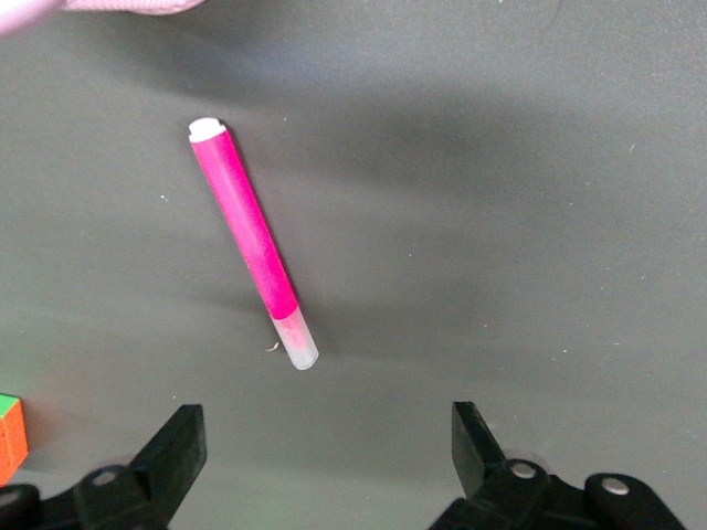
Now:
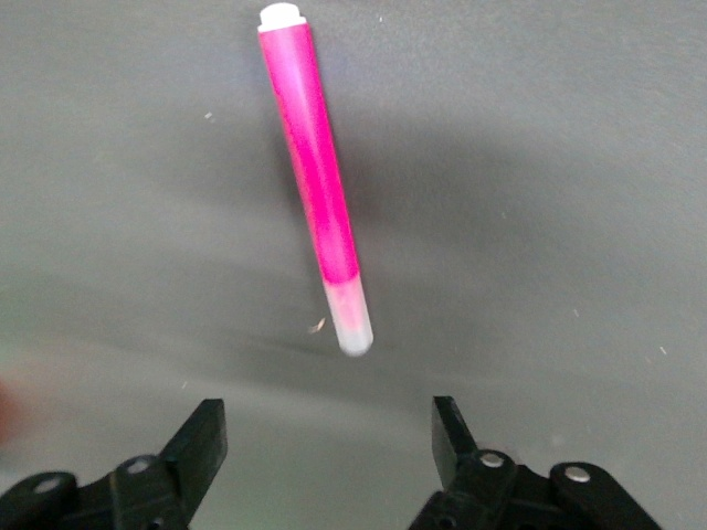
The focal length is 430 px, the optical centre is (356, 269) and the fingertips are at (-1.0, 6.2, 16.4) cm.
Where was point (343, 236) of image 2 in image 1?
[278, 284]
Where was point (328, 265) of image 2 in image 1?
[270, 305]
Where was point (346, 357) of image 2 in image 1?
[299, 370]
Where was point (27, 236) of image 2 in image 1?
[35, 292]
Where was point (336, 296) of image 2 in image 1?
[282, 327]
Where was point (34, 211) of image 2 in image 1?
[39, 273]
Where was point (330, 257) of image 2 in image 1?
[271, 300]
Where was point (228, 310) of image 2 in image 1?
[200, 339]
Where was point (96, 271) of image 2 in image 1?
[93, 315]
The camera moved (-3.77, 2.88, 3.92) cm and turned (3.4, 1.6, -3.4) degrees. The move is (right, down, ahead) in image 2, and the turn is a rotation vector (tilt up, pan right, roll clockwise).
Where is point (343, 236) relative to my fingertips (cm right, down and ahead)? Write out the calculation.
Same point in image 1: (278, 284)
Lens distortion: small
With the camera's turn undone = (278, 284) rotated by (-3.4, -1.6, 3.4) degrees = (264, 305)
Shift in x = 264 − 343 = -79 px
Pixels from centre = 264 − 356 = -92 px
Depth = (focal length × move right − pixels from centre × move ahead) / shift = (430 × (-3.77) − (-92) × 3.92) / (-79) = (-1621.1 − (-360.64)) / (-79) = -1260.46 / (-79) = 16.0 cm
Right of the camera = (x − centre x) × depth / focal length = (343 − 356) × 16.0 / 430 = -0.5 cm
Down from the camera = (y − centre y) × depth / focal length = (236 − 269) × 16.0 / 430 = -1.2 cm
From the fingertips = (right, down, depth) − fingertips = (-0.5, -1.2, 16.0) − (-1.0, 6.2, 16.4) = (0.5, -7.4, -0.4) cm
Would closing now pinch that exact spot? no
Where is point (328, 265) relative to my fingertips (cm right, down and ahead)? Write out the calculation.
Same point in image 1: (270, 305)
Lens distortion: small
With the camera's turn undone = (270, 305) rotated by (-3.4, -1.6, 3.4) degrees = (254, 326)
Shift in x = 254 − 328 = -74 px
Pixels from centre = 254 − 356 = -102 px
Depth = (focal length × move right − pixels from centre × move ahead) / shift = (430 × (-3.77) − (-102) × 3.92) / (-74) = (-1621.1 − (-399.84)) / (-74) = -1221.26 / (-74) = 16.5 cm
Right of the camera = (x − centre x) × depth / focal length = (328 − 356) × 16.5 / 430 = -1.1 cm
Down from the camera = (y − centre y) × depth / focal length = (265 − 269) × 16.5 / 430 = -0.2 cm
From the fingertips = (right, down, depth) − fingertips = (-1.1, -0.2, 16.5) − (-1.0, 6.2, 16.4) = (-0.1, -6.4, 0.1) cm
Would closing now pinch that exact spot? no
